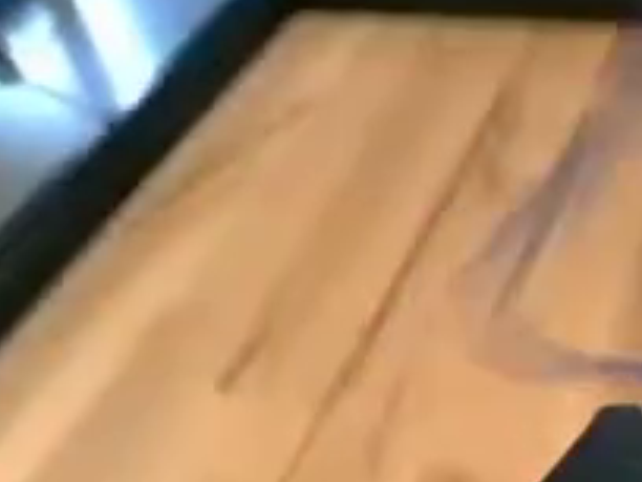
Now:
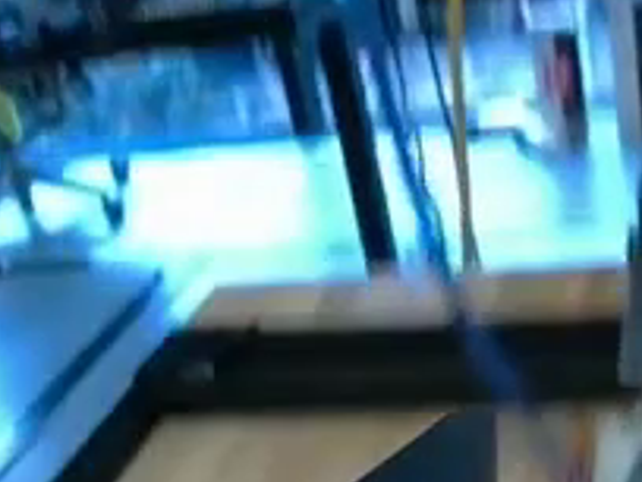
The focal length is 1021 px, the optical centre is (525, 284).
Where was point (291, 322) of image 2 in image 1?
out of view
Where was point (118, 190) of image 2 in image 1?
out of view
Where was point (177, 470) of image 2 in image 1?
[312, 61]
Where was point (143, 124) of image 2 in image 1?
out of view
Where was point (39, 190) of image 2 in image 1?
out of view
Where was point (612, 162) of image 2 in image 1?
out of view
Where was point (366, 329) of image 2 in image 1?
out of view
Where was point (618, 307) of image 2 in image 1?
out of view
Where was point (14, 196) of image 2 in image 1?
out of view
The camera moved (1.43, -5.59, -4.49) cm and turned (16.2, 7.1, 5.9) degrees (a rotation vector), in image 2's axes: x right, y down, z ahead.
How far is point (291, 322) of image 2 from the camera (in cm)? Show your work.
Same point in image 1: out of view, so can't triangulate
Estimated depth ~ 66.7 cm
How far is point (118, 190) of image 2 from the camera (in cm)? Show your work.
Same point in image 1: out of view, so can't triangulate
Estimated depth ~ 333.0 cm
